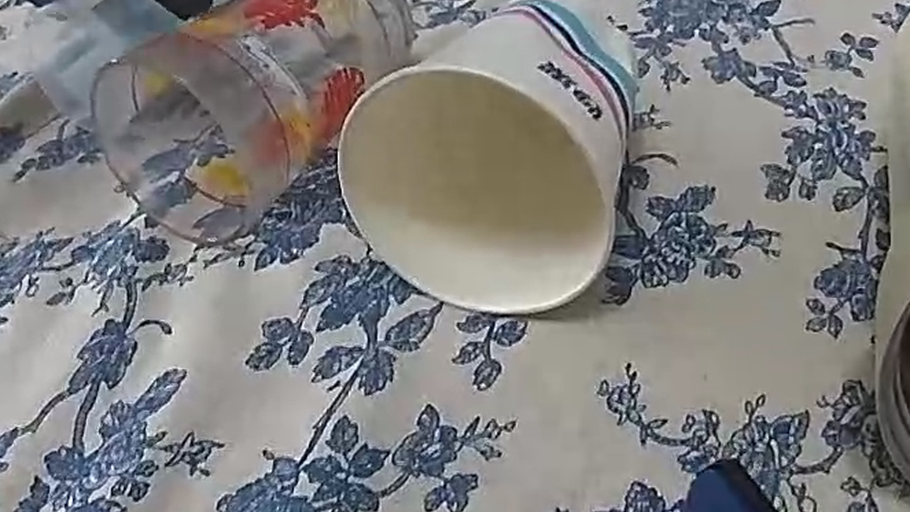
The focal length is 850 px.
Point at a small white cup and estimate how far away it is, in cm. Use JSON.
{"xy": [482, 161], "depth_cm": 20.4}
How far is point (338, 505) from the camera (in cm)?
18.2
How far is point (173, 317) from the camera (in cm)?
24.2
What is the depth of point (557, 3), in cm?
23.1
